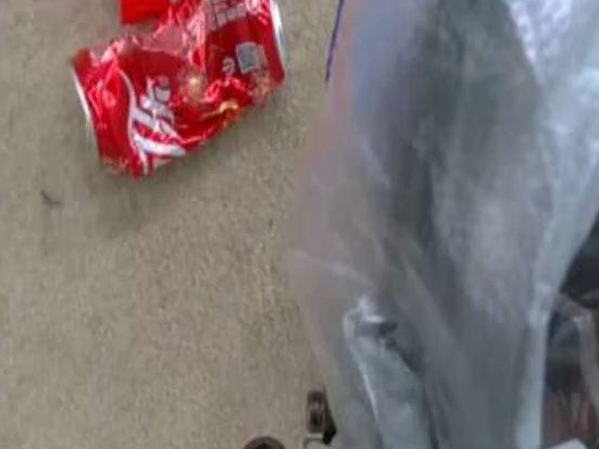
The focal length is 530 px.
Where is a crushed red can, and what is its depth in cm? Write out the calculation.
Position in the image: (178, 67)
Endpoints: (91, 128), (279, 13)
Size in pixels = sqrt((279 - 91)^2 + (128 - 13)^2) = 220 px
Real size: about 12.7 cm
Distance = focal length * real size / size in pixels = 530 * 12.7 / 220 = 30.6 cm
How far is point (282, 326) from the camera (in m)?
0.374
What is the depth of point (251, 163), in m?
0.371
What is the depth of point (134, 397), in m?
0.341
